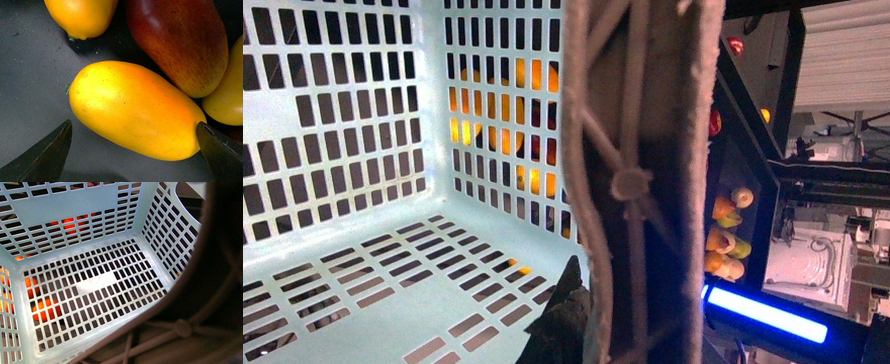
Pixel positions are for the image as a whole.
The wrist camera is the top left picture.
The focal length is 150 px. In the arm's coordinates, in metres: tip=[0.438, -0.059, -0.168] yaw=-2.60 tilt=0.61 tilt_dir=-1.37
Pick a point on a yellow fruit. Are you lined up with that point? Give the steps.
Yellow fruit: at (81, 15)
Going straight down, the gripper lands at: (133, 126)
Offset right in the picture ≈ -0.035 m
Offset up in the picture ≈ 0.070 m
Picture right, in the arm's axes = (cos(yaw), sin(yaw)) = (cos(-2.60), sin(-2.60)) = (-0.857, -0.516)
Picture up, in the arm's axes = (-sin(yaw), cos(yaw)) = (0.516, -0.857)
Move = offset right × picture right + offset up × picture up = -0.035 × (-0.857, -0.516) + 0.070 × (0.516, -0.857) = (0.066, -0.042) m
New position = tip + move = (0.438, -0.059) + (0.066, -0.042) = (0.504, -0.101) m
Distance to move = √(0.066² + (-0.042)²) = 0.078 m
Lined up (within 0.02 m)? 0.078 ≥ 0.02, so no
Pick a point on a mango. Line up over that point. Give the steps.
Mango: at (133, 109)
Going straight down, the gripper lands at: (133, 126)
Offset right in the picture ≈ -0.003 m
Offset up in the picture ≈ 0.012 m
Picture right, in the arm's axes = (cos(yaw), sin(yaw)) = (cos(-2.60), sin(-2.60)) = (-0.857, -0.516)
Picture up, in the arm's axes = (-sin(yaw), cos(yaw)) = (0.516, -0.857)
Move = offset right × picture right + offset up × picture up = -0.003 × (-0.857, -0.516) + 0.012 × (0.516, -0.857) = (0.009, -0.009) m
New position = tip + move = (0.438, -0.059) + (0.009, -0.009) = (0.447, -0.068) m
Distance to move = √(0.009² + (-0.009)²) = 0.013 m
Lined up already (within 0.02 m)? 0.013 < 0.02, so yes
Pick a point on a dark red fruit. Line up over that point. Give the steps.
Dark red fruit: at (182, 42)
Going straight down, the gripper lands at: (133, 126)
Offset right in the picture ≈ 0.026 m
Offset up in the picture ≈ 0.055 m
Picture right, in the arm's axes = (cos(yaw), sin(yaw)) = (cos(-2.60), sin(-2.60)) = (-0.857, -0.516)
Picture up, in the arm's axes = (-sin(yaw), cos(yaw)) = (0.516, -0.857)
Move = offset right × picture right + offset up × picture up = 0.026 × (-0.857, -0.516) + 0.055 × (0.516, -0.857) = (0.006, -0.061) m
New position = tip + move = (0.438, -0.059) + (0.006, -0.061) = (0.444, -0.120) m
Distance to move = √(0.006² + (-0.061)²) = 0.061 m
Lined up already (within 0.02 m)? 0.061 ≥ 0.02, so no
